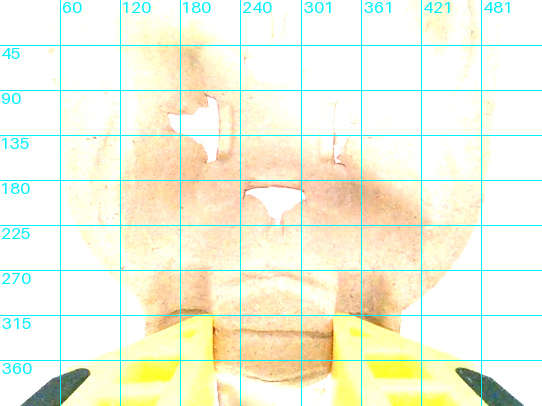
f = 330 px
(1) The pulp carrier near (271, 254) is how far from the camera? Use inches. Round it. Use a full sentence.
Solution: In this image, the depth of the pulp carrier near (271, 254) is roughly 3 inches.
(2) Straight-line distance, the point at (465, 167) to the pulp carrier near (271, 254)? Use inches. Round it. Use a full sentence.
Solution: The distance of the point at (465, 167) from the pulp carrier near (271, 254) is about 2 inches.
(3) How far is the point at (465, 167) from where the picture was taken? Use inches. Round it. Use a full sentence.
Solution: The camera is separated from the point at (465, 167) by 3 inches.
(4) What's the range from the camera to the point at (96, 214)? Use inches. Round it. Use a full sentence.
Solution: The photo places the point at (96, 214) at a depth of 3 inches.
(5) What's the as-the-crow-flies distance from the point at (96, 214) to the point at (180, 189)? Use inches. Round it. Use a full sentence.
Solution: Taking depth into account, the point at (96, 214) and the point at (180, 189) are 1 inch apart.
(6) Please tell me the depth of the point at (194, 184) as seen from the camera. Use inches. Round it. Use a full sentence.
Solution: Seen from the camera, the point at (194, 184) lies at a depth of 4 inches.
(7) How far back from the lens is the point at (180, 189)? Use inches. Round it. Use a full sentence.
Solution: The point at (180, 189) has a depth from the camera of 4 inches.
